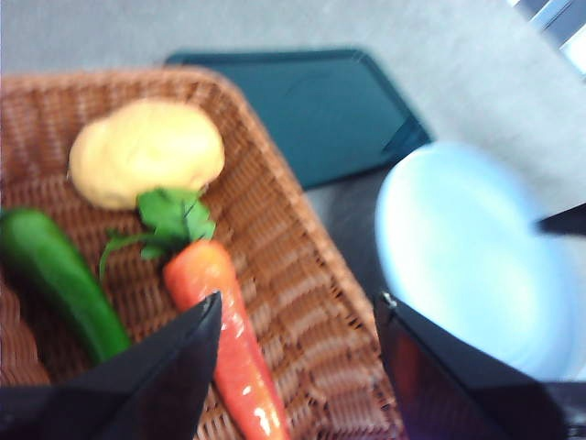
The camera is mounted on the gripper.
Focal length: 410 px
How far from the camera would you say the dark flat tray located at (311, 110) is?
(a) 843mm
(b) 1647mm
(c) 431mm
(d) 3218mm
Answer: c
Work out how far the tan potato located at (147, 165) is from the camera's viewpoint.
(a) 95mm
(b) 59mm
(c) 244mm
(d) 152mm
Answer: c
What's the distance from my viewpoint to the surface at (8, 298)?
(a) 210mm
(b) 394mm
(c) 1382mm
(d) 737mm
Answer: a
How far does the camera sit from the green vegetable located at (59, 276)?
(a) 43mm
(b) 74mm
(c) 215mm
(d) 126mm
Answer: c
